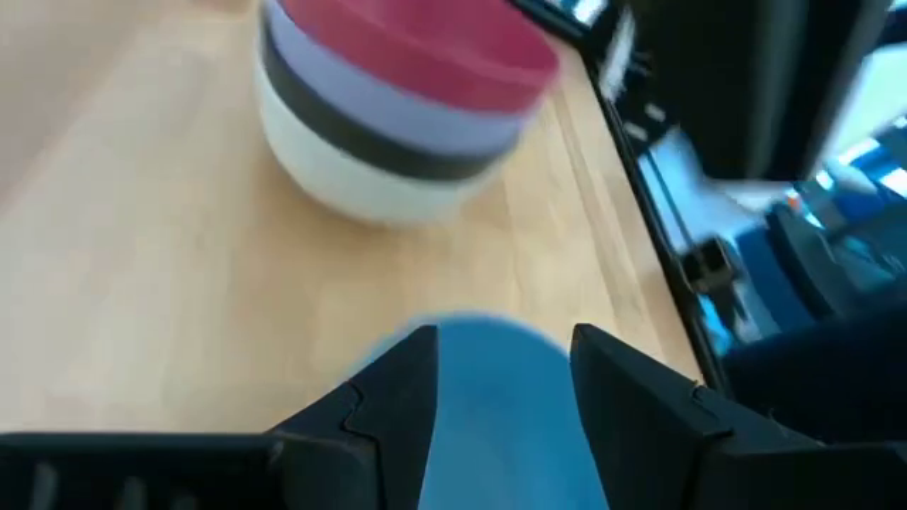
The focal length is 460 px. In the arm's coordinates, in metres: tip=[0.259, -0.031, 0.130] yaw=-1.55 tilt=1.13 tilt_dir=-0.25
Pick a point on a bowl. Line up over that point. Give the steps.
Bowl: at (458, 57)
Going straight down, the gripper lands at: (322, 486)
Error right in the picture ≈ -0.013 m (measured in the arm's xy plane; from this camera angle, the point appears right of the landing spot)
Error up in the picture ≈ 0.124 m
Picture right, in the arm's axes = (cos(yaw), sin(yaw)) = (cos(-1.55), sin(-1.55)) = (0.021, -1.000)
Picture up, in the arm's axes = (-sin(yaw), cos(yaw)) = (1.000, 0.021)
Move = error right * picture right + error up * picture up = -0.013 * (0.021, -1.000) + 0.124 * (1.000, 0.021) = (0.124, 0.016) m
Goal = tip + move = (0.259, -0.031) + (0.124, 0.016) = (0.383, -0.015) m
Distance to move = sqrt(0.124^2 + 0.016^2) = 0.125 m
Lined up before the move (within 0.02 m)? 0.125 >= 0.02, so no
